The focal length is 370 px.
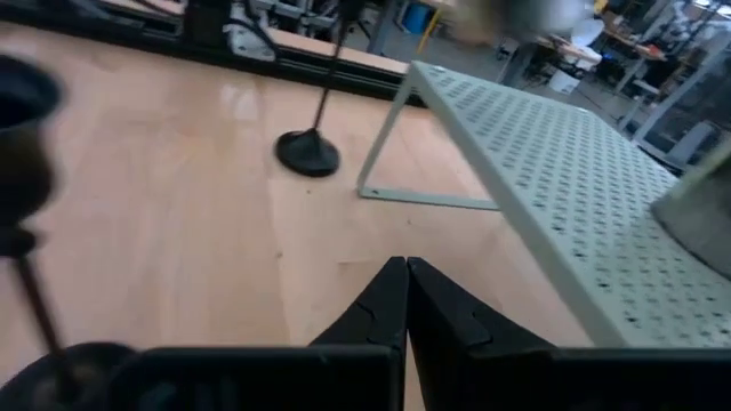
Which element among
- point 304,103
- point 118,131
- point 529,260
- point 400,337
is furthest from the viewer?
point 304,103

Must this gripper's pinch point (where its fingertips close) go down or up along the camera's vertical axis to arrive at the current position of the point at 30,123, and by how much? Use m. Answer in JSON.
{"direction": "up", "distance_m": 0.035}

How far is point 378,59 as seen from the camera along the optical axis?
669 mm

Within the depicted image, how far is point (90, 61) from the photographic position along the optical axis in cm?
37.1

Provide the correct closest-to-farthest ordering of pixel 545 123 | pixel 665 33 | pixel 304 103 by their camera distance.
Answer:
pixel 545 123 < pixel 304 103 < pixel 665 33

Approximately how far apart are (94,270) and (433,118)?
0.47 m

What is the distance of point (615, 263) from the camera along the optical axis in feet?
0.55

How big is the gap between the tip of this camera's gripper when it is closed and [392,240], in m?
0.23

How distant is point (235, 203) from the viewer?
0.30m

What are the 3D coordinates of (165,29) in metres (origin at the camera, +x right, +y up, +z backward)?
(-0.246, 0.218, -0.444)

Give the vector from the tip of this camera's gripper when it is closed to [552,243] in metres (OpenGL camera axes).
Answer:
(0.069, 0.003, -0.051)

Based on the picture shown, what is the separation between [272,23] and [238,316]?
6.599ft

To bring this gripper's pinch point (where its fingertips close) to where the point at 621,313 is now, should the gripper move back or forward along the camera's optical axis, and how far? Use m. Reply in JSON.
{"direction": "forward", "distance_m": 0.030}

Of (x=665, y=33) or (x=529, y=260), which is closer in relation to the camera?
(x=529, y=260)

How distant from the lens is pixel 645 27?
343.4cm

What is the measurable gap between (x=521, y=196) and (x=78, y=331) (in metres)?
0.24

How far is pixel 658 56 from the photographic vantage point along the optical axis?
10.826 feet

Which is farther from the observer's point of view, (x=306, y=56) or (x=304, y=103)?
(x=306, y=56)

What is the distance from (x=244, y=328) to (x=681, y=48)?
168.69 inches

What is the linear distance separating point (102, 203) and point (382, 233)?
0.21 metres

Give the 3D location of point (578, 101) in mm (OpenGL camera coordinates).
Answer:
(1898, 978, -3330)

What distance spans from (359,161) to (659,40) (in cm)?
423.6

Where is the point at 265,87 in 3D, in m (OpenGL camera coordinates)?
(-0.128, 0.151, -0.459)

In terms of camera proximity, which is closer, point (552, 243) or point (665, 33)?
point (552, 243)

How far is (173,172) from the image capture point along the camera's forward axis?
0.984ft

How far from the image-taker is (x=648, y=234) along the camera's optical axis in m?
0.20

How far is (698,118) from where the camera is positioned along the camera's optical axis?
6.933ft
